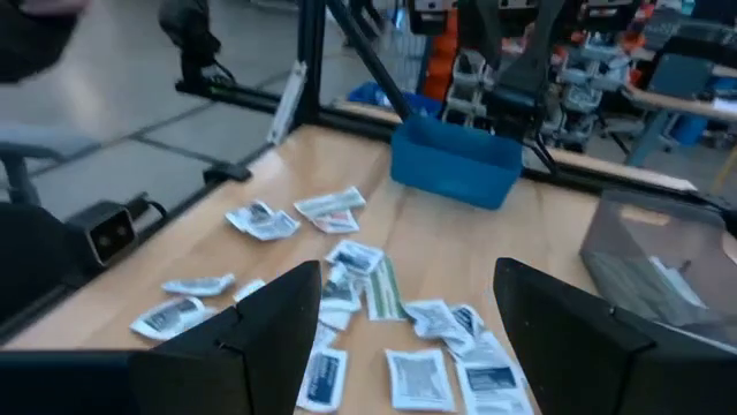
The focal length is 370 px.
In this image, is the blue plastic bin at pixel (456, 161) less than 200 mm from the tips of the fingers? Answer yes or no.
No
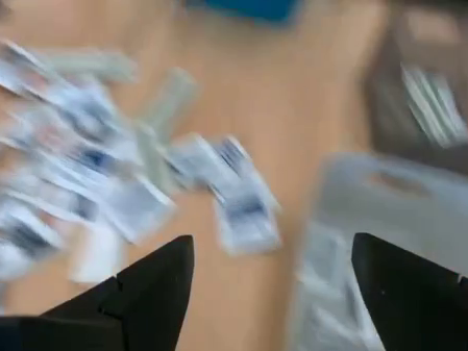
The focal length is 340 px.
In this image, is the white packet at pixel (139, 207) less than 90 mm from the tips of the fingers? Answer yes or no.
No
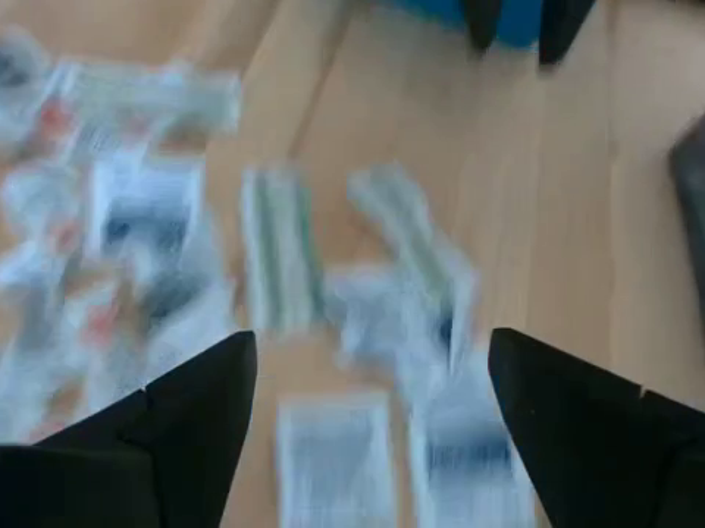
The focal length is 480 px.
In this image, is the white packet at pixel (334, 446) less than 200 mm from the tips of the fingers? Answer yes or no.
Yes
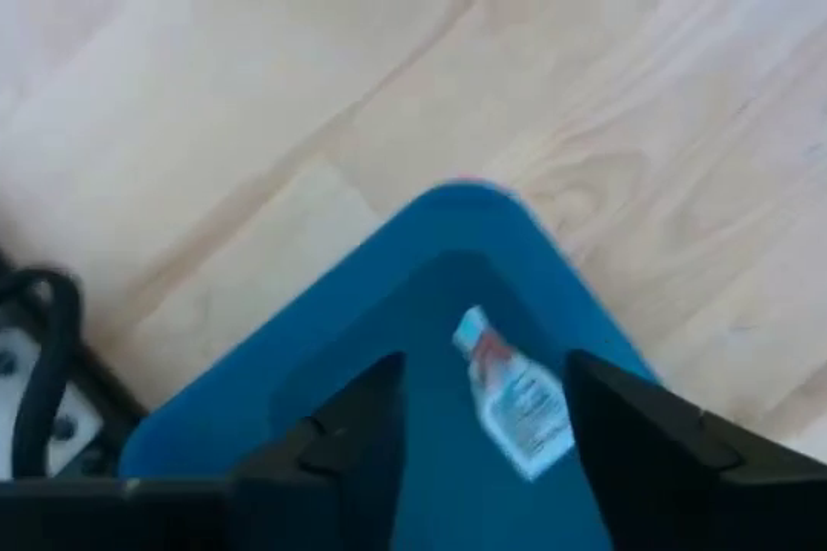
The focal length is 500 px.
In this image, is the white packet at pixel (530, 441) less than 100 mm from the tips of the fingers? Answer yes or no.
Yes
